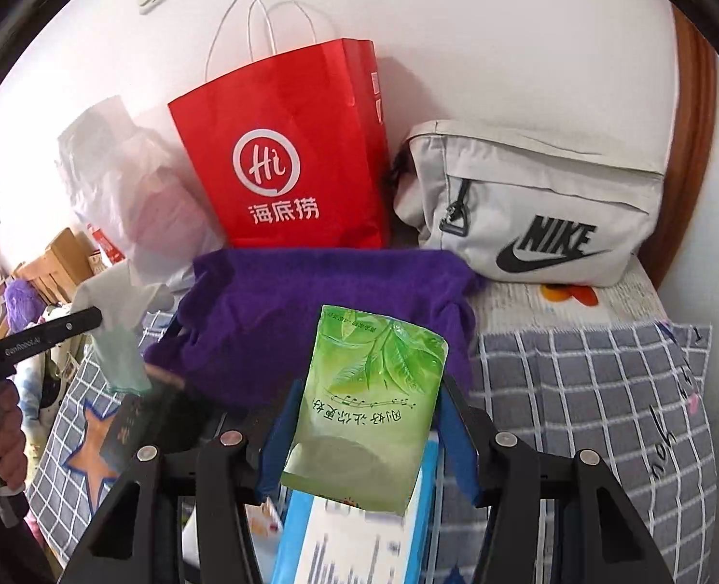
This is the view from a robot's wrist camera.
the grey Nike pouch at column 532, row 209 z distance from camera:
26 centimeters
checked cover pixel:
column 580, row 387
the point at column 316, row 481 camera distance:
9 centimeters
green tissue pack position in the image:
column 368, row 402
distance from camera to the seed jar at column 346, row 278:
not in this picture
